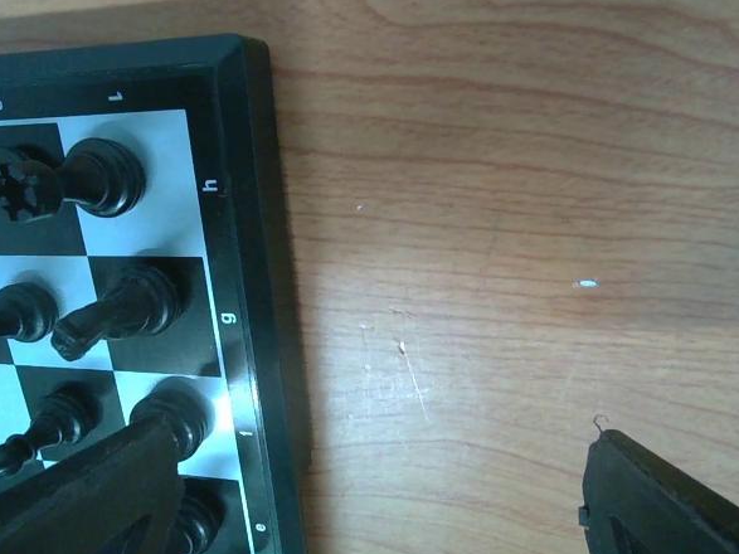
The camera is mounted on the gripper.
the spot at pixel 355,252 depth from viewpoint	5 in
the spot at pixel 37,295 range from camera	5 in
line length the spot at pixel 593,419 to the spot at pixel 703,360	1 in
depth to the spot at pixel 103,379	5 in
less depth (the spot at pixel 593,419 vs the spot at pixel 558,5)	The spot at pixel 558,5
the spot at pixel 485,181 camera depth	4 in
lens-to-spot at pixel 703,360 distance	5 in
